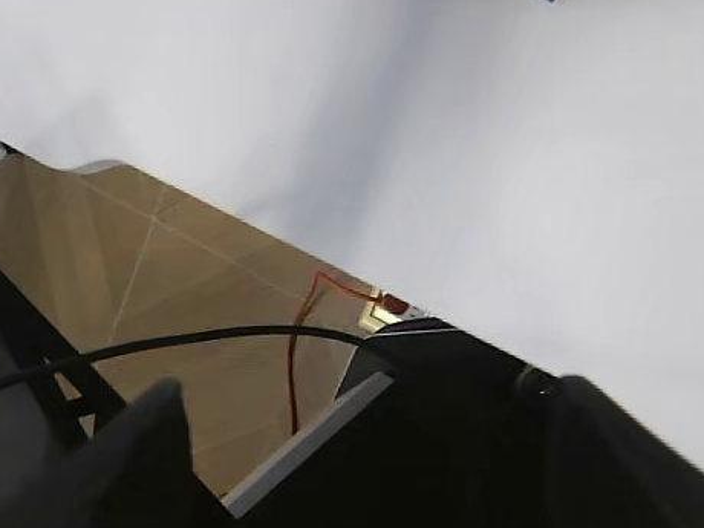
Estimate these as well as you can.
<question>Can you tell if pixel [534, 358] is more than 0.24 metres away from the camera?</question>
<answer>Yes.</answer>
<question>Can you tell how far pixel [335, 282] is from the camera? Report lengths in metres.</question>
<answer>Roughly 1.280 metres.</answer>
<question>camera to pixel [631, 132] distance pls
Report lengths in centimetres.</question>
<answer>Roughly 32.0 centimetres.</answer>
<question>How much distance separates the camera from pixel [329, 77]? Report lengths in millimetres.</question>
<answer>Roughly 399 millimetres.</answer>
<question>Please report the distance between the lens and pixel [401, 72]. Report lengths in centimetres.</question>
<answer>Roughly 37.8 centimetres.</answer>
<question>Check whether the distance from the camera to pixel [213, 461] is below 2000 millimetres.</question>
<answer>Yes.</answer>
